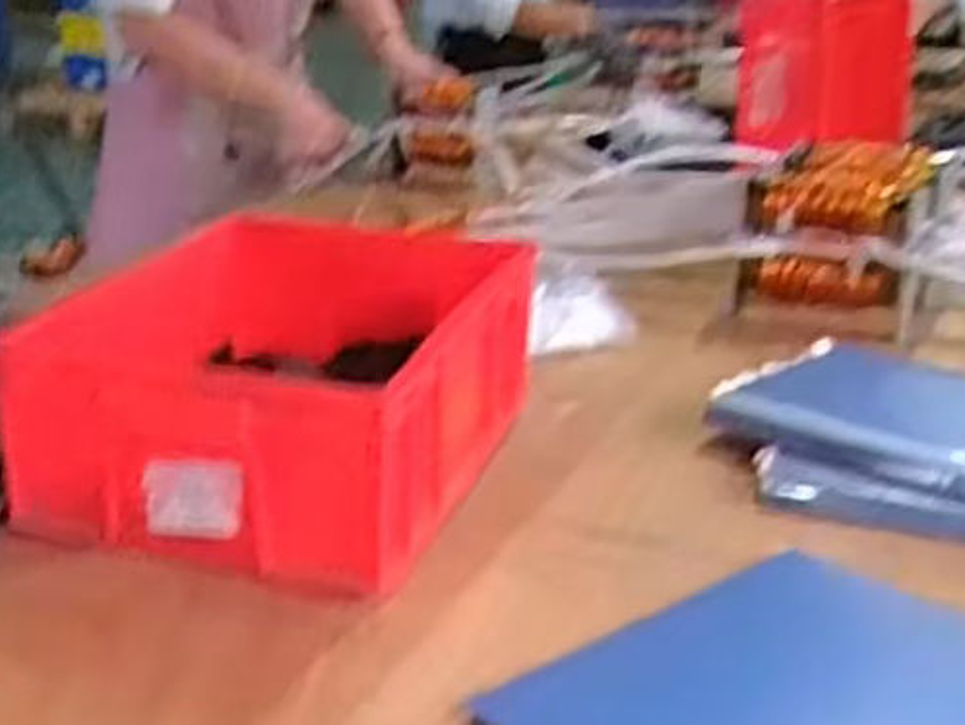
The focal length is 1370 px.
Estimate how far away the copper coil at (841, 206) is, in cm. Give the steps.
Opposite edges: (752, 185), (927, 185)
True size ≈ 19.9 cm
Apparent size = 927 − 752 = 175 px
Depth = focal length × true size / apparent size = 1370 × 19.9 / 175 = 155.8 cm
